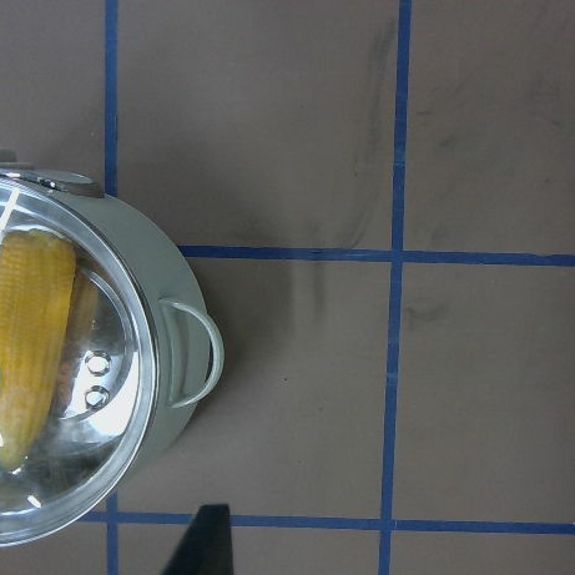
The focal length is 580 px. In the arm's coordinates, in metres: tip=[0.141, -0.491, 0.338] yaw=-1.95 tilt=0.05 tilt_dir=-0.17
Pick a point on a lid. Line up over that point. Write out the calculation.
Lid: pixel (59, 368)
Spot straight below the gripper: (379, 350)
Error right in the picture ≈ -0.236 m
Error up in the picture ≈ 0.002 m
Picture right, in the arm's axes = (cos(yaw), sin(yaw)) = (cos(-1.95), sin(-1.95)) = (-0.370, -0.929)
Picture up, in the arm's axes = (-sin(yaw), cos(yaw)) = (0.929, -0.370)
Move = error right · picture right + error up · picture up = -0.236 · (-0.370, -0.929) + 0.002 · (0.929, -0.370) = (0.089, 0.219) m
New position = tip + move = (0.141, -0.491) + (0.089, 0.219) = (0.230, -0.272) m
Length of the move = √(0.089² + 0.219²) = 0.236 m
Lined up to begin with (within 0.02 m)? 0.236 ≥ 0.02, so no
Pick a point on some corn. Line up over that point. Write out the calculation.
Corn: pixel (30, 302)
Spot straight below the gripper: (379, 350)
Error right in the picture ≈ -0.241 m
Error up in the picture ≈ 0.051 m
Picture right, in the arm's axes = (cos(yaw), sin(yaw)) = (cos(-1.95), sin(-1.95)) = (-0.370, -0.929)
Picture up, in the arm's axes = (-sin(yaw), cos(yaw)) = (0.929, -0.370)
Move = error right · picture right + error up · picture up = -0.241 · (-0.370, -0.929) + 0.051 · (0.929, -0.370) = (0.137, 0.205) m
New position = tip + move = (0.141, -0.491) + (0.137, 0.205) = (0.278, -0.286) m
Length of the move = √(0.137² + 0.205²) = 0.247 m
Lined up to begin with (within 0.02 m)? 0.247 ≥ 0.02, so no
